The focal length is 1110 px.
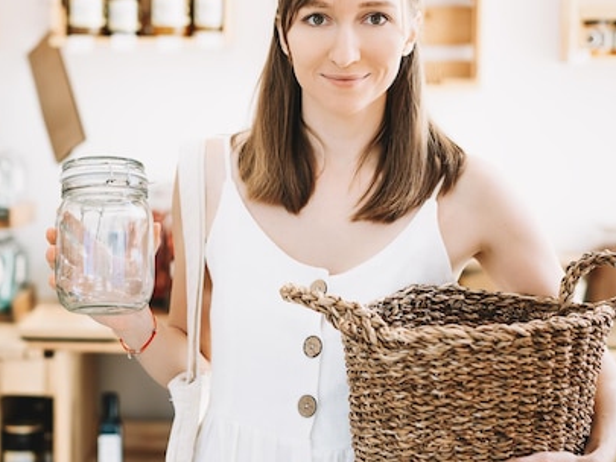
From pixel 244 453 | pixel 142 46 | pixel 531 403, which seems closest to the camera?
pixel 531 403

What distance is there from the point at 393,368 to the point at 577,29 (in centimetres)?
194

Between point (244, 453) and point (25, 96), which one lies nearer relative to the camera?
point (244, 453)

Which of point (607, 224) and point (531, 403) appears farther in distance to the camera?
point (607, 224)

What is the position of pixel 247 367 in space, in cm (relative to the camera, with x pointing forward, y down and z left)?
(135, 17, 7)

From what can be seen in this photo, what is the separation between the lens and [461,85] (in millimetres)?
2848

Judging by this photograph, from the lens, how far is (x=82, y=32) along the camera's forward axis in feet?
9.04

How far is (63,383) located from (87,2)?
94 cm

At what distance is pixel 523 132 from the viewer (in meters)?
3.03

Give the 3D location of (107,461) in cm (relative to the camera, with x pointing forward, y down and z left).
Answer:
(257, 54, 47)

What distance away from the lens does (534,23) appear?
9.80 feet

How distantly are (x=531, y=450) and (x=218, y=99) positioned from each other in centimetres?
202

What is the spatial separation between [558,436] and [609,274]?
169 cm

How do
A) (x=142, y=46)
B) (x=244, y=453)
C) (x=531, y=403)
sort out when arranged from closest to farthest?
1. (x=531, y=403)
2. (x=244, y=453)
3. (x=142, y=46)

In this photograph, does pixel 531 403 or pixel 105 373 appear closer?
pixel 531 403

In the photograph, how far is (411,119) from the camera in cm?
138

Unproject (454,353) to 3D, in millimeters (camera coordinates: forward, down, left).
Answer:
(1051, 115, -137)

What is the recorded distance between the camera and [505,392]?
108cm

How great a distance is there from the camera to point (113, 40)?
272cm

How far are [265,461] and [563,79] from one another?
1.97m

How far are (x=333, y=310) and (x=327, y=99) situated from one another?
1.04ft

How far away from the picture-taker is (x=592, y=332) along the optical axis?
1.11 meters

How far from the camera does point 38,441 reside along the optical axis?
263 cm
